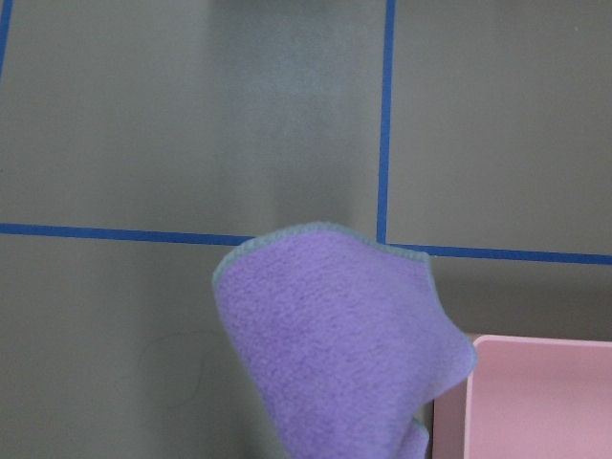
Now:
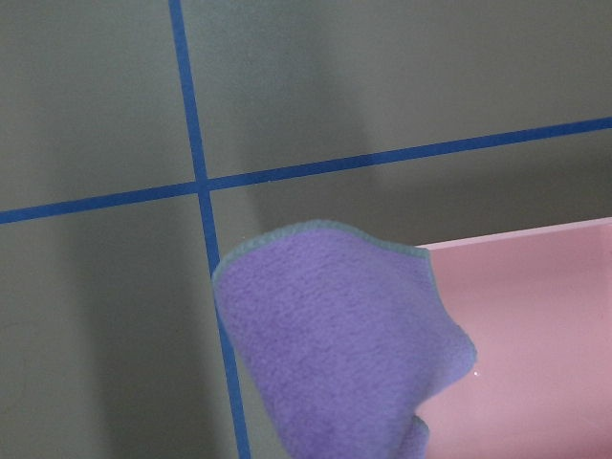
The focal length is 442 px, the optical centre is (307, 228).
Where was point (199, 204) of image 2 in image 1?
hidden
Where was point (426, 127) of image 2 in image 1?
[572, 238]
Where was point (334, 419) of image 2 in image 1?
moved
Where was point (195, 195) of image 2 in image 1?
hidden
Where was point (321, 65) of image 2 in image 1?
[494, 171]
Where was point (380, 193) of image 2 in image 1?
[525, 285]
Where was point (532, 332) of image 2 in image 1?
out of view
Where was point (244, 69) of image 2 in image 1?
[432, 161]
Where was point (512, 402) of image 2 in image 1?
out of view
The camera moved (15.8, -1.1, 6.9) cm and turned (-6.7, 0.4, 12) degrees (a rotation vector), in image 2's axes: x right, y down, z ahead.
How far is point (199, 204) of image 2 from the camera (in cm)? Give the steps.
In image 1: hidden, so can't triangulate
Depth ~ 37.7 cm
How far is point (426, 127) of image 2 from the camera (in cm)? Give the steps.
In image 1: (572, 238)
Lens distortion: small
Without the rotation = (572, 238) rotated by (6.7, -0.4, -12) degrees = (562, 131)
Shift in x = 562 - 426 = 136 px
Pixels from centre = 562 - 307 = 255 px
Depth = (focal length * move right - pixels from centre * move ahead) / shift = (442 * 15.8 - 255 * 6.9) / 136 = (6983.6 - 1759.5) / 136 = 5224.1 / 136 = 38.4 cm
